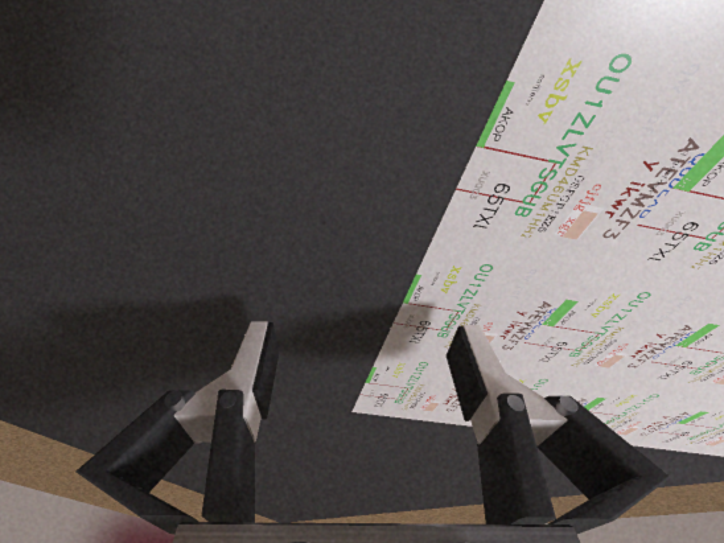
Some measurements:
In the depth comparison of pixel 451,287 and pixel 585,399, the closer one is pixel 451,287.
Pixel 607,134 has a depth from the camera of 8.4cm.
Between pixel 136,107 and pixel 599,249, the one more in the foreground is pixel 136,107.
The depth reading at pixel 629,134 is 8.5cm.
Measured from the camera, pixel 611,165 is 9.1cm away.
